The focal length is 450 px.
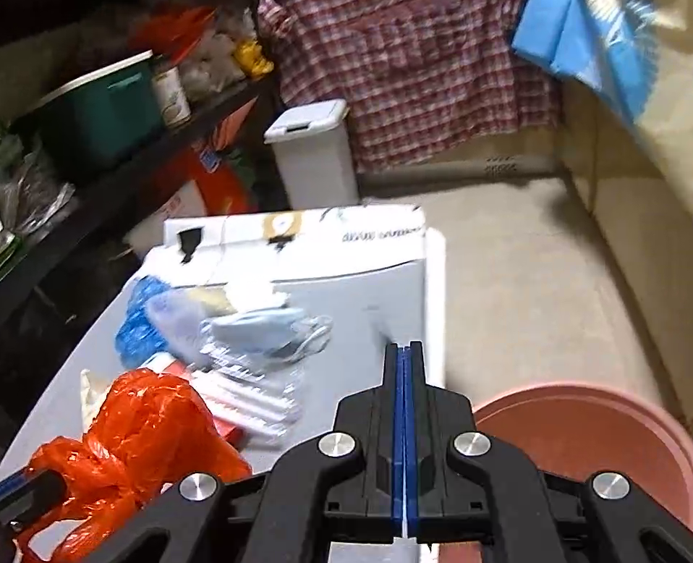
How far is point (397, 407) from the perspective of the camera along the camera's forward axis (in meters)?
0.10

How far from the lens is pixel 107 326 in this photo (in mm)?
544

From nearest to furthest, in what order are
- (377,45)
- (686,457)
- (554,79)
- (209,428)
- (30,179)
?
1. (209,428)
2. (686,457)
3. (30,179)
4. (554,79)
5. (377,45)

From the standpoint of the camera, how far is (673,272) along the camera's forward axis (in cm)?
50.4

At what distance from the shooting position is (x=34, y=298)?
0.61 m

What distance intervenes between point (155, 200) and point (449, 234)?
0.74m

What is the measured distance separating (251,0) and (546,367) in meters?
1.20

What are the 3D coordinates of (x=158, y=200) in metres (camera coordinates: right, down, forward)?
(-0.393, -0.161, 0.854)

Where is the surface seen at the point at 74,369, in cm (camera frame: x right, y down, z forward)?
(-34.7, 11.5, 47.9)

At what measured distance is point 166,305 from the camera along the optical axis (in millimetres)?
432

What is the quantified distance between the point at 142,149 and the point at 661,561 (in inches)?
33.09

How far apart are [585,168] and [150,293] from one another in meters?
0.94

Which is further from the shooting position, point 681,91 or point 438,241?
point 438,241

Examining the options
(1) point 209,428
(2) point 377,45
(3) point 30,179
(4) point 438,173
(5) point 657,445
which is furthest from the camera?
(4) point 438,173

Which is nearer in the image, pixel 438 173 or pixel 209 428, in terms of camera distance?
pixel 209 428

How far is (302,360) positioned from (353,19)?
1017 mm

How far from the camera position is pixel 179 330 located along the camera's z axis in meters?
0.43

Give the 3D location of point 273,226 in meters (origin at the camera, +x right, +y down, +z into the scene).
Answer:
(-0.108, -0.079, 0.639)

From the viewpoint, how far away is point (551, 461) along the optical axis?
417 mm

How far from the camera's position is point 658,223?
0.54m

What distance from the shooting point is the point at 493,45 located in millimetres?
1036

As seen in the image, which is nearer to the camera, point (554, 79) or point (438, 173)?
point (554, 79)

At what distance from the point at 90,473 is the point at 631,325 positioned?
2.908ft
